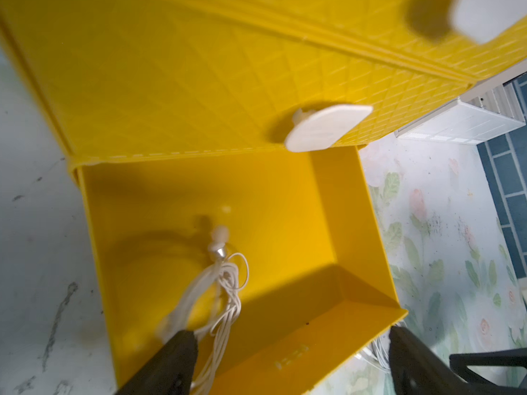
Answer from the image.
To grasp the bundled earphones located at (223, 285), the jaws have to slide left.
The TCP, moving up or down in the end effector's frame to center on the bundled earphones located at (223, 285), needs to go 0.040 m down.
